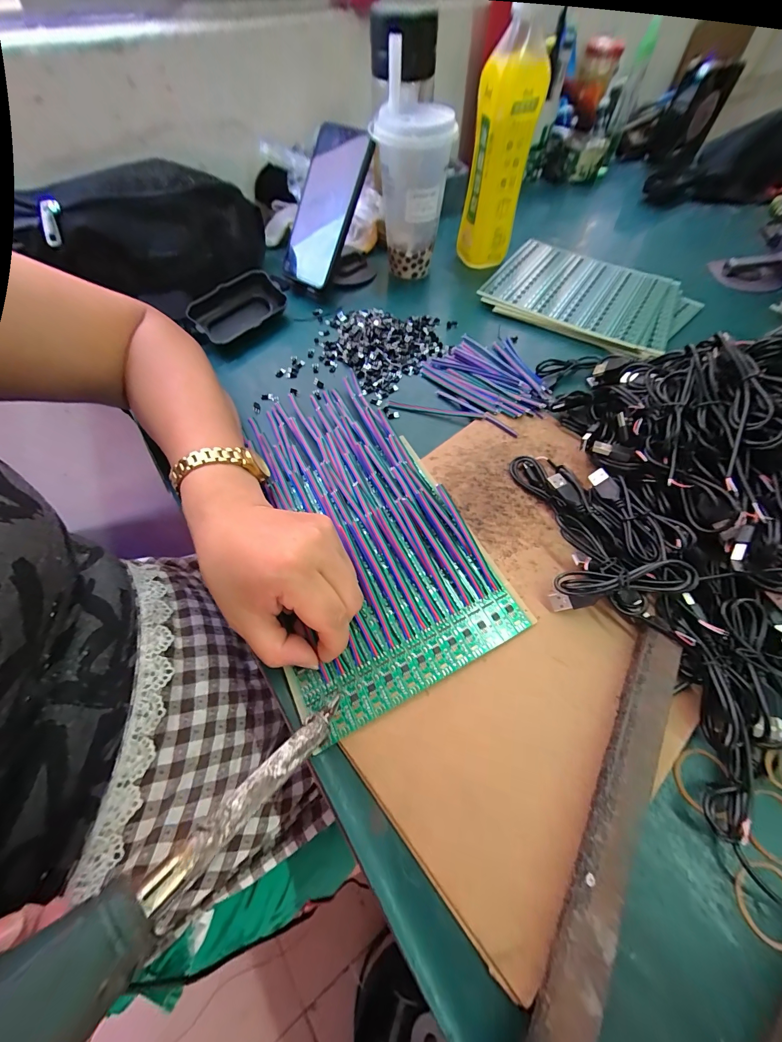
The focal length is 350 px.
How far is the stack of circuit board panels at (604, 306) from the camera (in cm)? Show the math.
Opposite edges: (494, 272), (682, 328)
Physical span ~ 24.3 cm
Span in pixels = sqrt((682 - 494)**2 + (328 - 272)**2) = 196 px
Distance = focal length * physical span / span in pixels = 350 * 24.3 / 196 = 43.4 cm
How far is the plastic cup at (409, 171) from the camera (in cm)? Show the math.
Opposite edges: (390, 33), (418, 279)
Physical span ~ 30.0 cm
Span in pixels = sqrt((418 - 390)**2 + (279 - 33)**2) = 248 px
Distance = focal length * physical span / span in pixels = 350 * 30.0 / 248 = 42.3 cm
